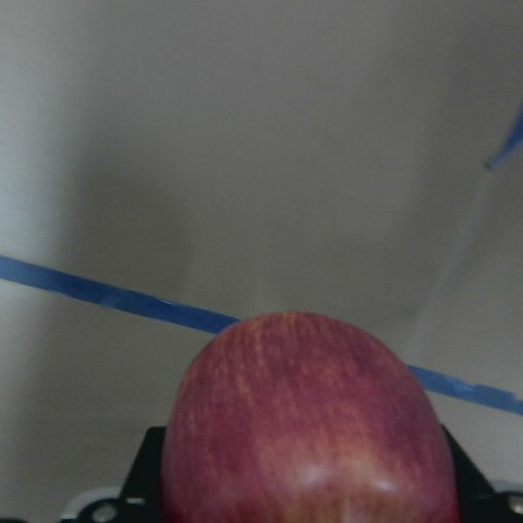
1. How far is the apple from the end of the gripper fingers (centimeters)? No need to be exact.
5 cm
